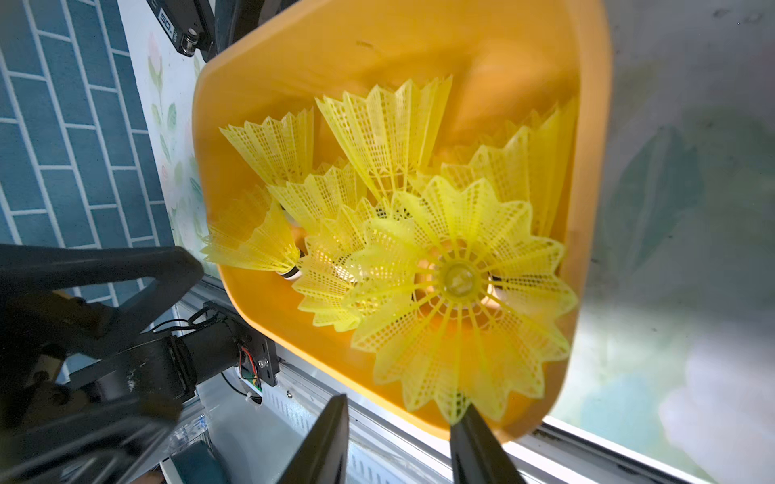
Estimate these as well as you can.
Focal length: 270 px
From the hand camera, give the storage box seen at (378, 37)'s vertical offset from the gripper centerline.
(A) 112 millimeters up
(B) 112 millimeters down
A
In which direction and by how much should the end effector translate sideways to align with the storage box seen at (378, 37) in millimetres?
6 millimeters to the left.
